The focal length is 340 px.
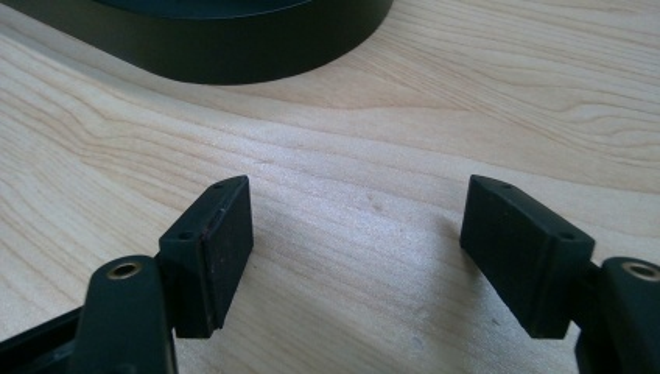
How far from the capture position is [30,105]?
133 mm

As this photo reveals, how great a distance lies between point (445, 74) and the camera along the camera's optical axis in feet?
0.464

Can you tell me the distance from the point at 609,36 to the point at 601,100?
0.042m

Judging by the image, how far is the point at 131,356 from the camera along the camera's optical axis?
0.044 meters

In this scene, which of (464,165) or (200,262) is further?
(464,165)

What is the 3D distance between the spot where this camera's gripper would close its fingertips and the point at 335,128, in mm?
33

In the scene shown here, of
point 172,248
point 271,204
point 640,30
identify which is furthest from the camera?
point 640,30

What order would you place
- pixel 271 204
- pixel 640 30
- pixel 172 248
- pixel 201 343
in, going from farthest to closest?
1. pixel 640 30
2. pixel 271 204
3. pixel 201 343
4. pixel 172 248

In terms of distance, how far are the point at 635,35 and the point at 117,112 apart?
0.227 metres

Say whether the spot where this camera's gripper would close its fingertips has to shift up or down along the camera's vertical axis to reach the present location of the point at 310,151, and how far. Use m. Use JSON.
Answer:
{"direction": "up", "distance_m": 0.019}

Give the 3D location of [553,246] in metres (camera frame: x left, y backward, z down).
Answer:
(-0.042, -0.063, 0.011)

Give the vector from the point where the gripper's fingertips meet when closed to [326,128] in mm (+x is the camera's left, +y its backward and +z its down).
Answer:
(10, -15, -28)

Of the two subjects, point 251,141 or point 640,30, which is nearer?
point 251,141

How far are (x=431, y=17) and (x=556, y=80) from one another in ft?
0.201

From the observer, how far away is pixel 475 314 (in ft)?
0.318

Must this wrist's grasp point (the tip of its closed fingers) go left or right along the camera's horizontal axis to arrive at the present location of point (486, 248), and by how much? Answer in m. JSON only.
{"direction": "right", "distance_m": 0.029}

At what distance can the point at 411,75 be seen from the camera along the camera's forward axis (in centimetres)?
14.1

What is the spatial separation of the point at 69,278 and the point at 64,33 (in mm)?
118

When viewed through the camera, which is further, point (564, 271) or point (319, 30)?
point (319, 30)

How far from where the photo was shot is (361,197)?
0.376 feet

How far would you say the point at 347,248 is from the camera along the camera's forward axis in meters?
0.106

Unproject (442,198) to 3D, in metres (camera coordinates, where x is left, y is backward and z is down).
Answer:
(-0.038, -0.114, 0.004)

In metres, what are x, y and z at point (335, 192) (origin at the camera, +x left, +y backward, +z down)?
(-0.002, -0.115, 0.002)

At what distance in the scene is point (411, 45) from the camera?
0.150 m

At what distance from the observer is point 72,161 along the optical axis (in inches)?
4.76

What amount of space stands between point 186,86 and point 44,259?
3.07 inches

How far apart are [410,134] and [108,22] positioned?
0.119m
